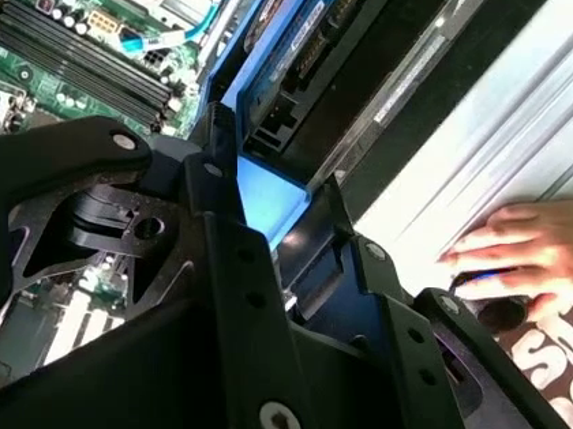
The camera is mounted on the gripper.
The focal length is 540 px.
What is the distance between the camera and pixel [108, 225], in cm? Just the number. 10.5
What's the camera's distance to pixel [188, 204], in cm? Just the number. 10.3
How far off is pixel [225, 273] from whoever took this picture, in cm? Just the number. 8.5
Which has the larger depth value, pixel [44, 72] or pixel [295, 292]? pixel [44, 72]
Would pixel [130, 229] be more than 20 centimetres from the camera in this shot? Answer yes or no. No
Is the gap between the camera and pixel [378, 143] smaller than 17 centimetres? Answer yes or no. No
Could you tell me how far apart pixel [188, 204] and pixel [130, 229] really are, in cm? Just the number. 1.5
